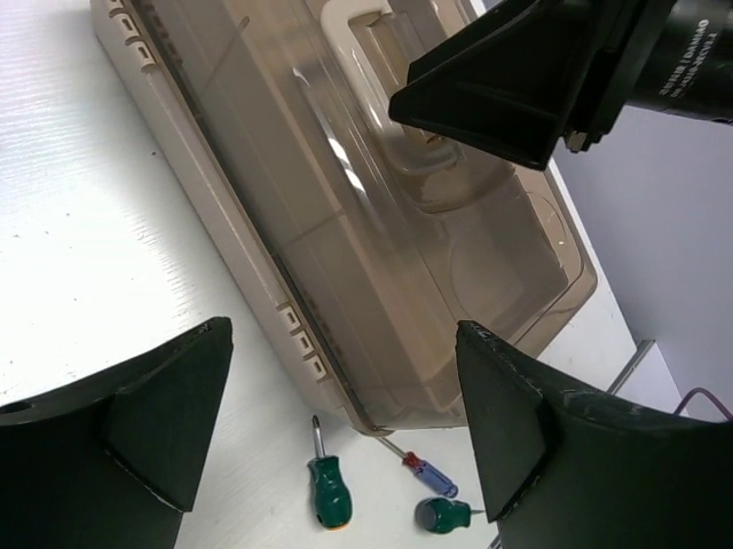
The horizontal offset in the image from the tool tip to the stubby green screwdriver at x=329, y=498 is 2.0 cm to the left.
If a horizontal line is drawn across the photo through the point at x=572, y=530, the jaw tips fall above it.
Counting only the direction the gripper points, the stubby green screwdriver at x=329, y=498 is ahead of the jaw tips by 1.8 cm.
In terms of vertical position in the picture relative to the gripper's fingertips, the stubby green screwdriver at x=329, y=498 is further down.
